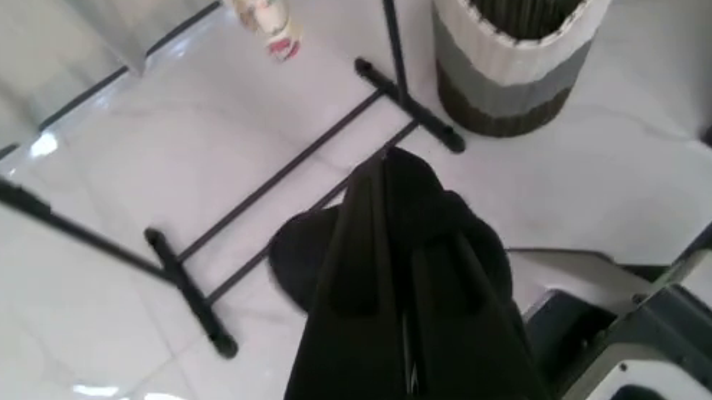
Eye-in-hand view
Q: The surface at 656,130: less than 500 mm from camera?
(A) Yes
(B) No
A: B
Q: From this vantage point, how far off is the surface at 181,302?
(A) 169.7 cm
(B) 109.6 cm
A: B
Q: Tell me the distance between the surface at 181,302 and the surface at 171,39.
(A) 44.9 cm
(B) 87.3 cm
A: B
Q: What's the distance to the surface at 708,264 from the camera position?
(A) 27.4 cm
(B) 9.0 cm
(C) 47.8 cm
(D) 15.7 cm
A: C
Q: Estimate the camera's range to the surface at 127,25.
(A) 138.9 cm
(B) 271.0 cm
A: A
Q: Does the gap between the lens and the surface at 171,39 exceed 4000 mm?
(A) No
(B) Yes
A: A
